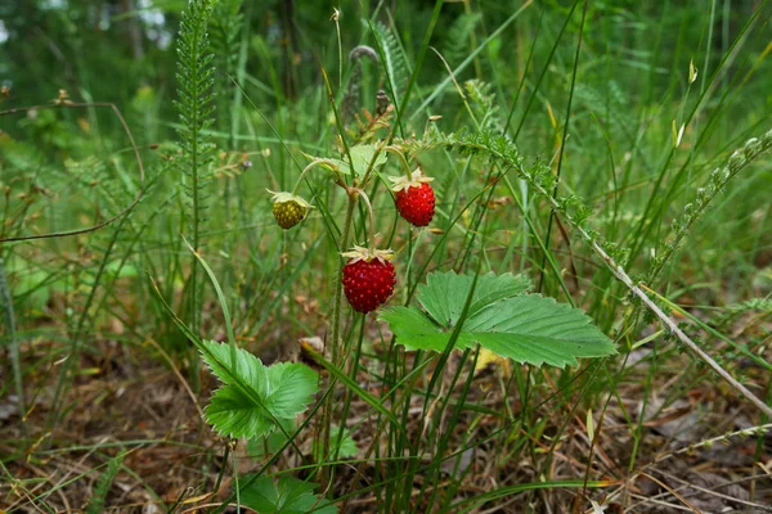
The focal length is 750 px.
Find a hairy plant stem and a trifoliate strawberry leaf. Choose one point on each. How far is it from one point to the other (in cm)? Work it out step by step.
Hairy plant stem: at (335, 332), depth ≈ 18.2 cm
Trifoliate strawberry leaf: at (497, 323), depth ≈ 18.7 cm
Offset across the image ≈ 4.0 cm
Depth offset = 18.7 - 18.2 = 0.5 cm
Total distance = sqrt(offset across the image^2 + depth offset^2) = sqrt(4.0^2 + 0.5^2) = 4.0 cm
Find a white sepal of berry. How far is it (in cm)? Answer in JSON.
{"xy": [368, 255], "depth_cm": 17.2}
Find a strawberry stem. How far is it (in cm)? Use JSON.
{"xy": [371, 221], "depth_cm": 16.5}
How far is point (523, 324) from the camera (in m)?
0.185
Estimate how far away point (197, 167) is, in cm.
23.1
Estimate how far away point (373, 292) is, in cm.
16.8
